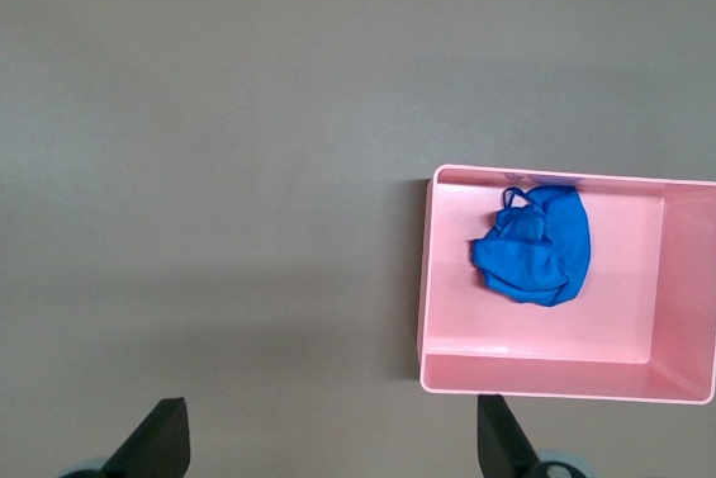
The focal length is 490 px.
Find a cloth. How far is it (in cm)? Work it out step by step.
Location: (532, 256)
Edges: (473, 245), (589, 245)
Size in the image = 589 - 473 = 116 px
Real size: about 14.4 cm
Distance from the camera = focal length * real size / size in the image = 490 * 14.4 / 116 = 60.8 cm
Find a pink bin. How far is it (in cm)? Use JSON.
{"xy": [636, 337], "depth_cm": 63.0}
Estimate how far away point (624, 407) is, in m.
0.635
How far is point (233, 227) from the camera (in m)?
0.608
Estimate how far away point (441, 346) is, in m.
0.624
